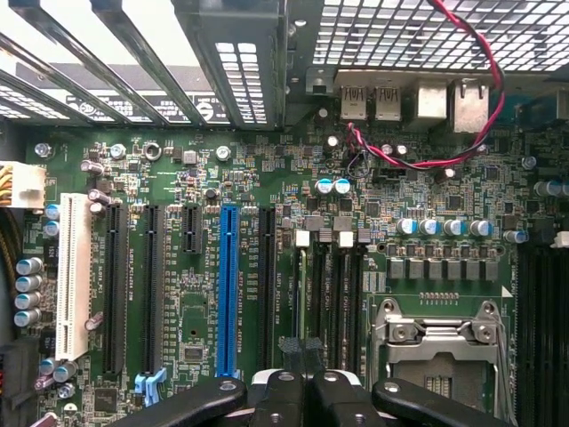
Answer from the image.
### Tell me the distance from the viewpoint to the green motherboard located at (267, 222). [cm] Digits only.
18.6

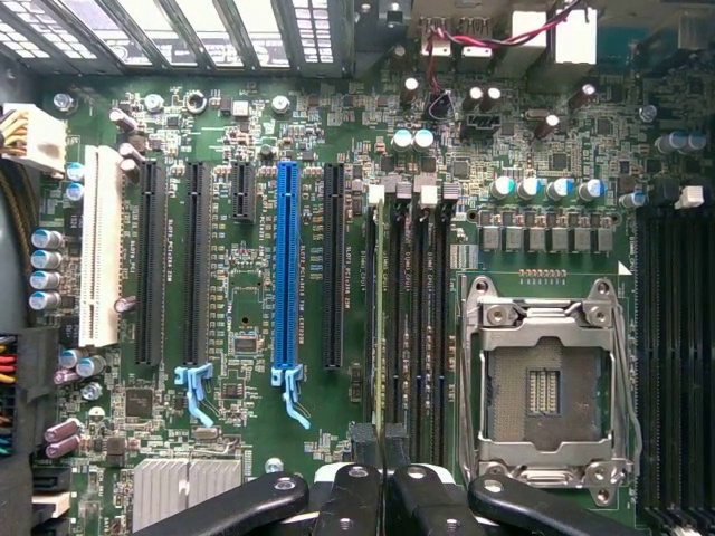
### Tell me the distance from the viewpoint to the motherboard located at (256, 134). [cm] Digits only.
20.2

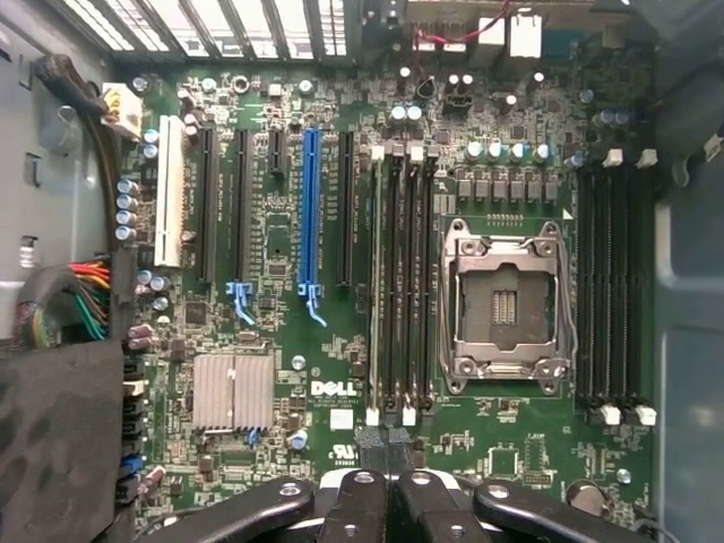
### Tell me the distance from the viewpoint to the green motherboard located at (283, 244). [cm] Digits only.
26.6

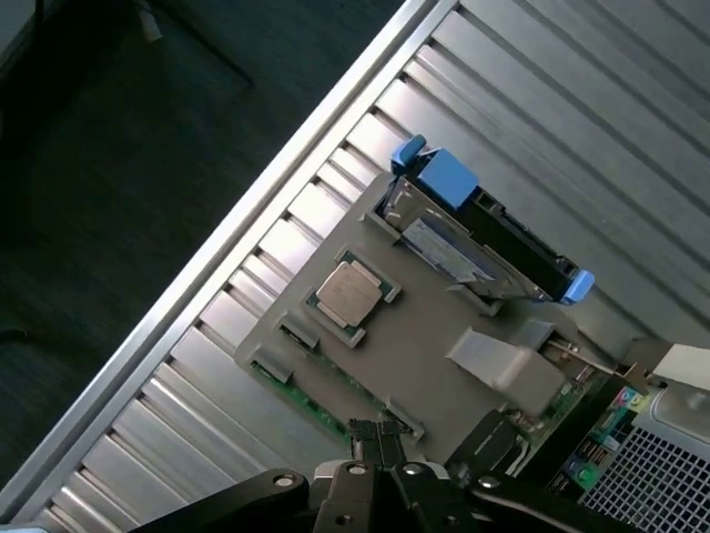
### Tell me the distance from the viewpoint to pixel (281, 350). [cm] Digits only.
36.6

